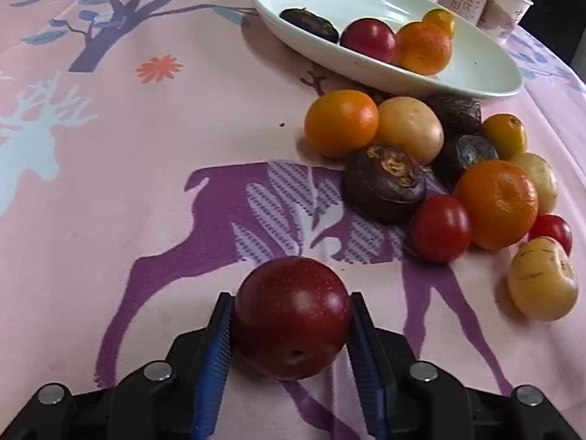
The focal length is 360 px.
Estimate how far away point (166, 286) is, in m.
0.13
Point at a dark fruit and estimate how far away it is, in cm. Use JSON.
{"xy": [289, 327], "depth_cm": 9.5}
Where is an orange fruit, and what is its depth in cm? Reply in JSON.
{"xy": [495, 192], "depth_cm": 15.1}
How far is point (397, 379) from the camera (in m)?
0.08
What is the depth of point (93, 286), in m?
0.13
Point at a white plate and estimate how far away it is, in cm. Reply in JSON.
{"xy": [478, 70], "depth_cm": 30.7}
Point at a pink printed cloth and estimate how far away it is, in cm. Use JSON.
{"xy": [90, 165], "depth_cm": 16.4}
